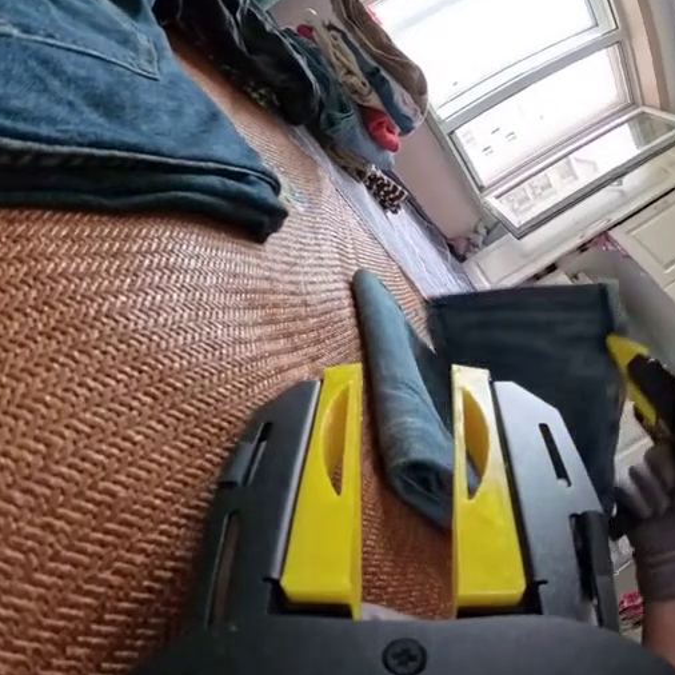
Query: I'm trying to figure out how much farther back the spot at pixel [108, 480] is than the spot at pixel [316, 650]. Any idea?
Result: 63 millimeters.
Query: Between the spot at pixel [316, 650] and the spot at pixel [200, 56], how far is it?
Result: 703 millimeters.
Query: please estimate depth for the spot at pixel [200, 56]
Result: 493 millimeters.
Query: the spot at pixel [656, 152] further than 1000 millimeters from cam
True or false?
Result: True.
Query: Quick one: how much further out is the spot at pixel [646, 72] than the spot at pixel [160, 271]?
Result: 2000 millimeters.
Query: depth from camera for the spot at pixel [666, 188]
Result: 2057 millimeters.
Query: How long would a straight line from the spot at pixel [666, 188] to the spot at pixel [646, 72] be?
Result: 1365 millimeters.
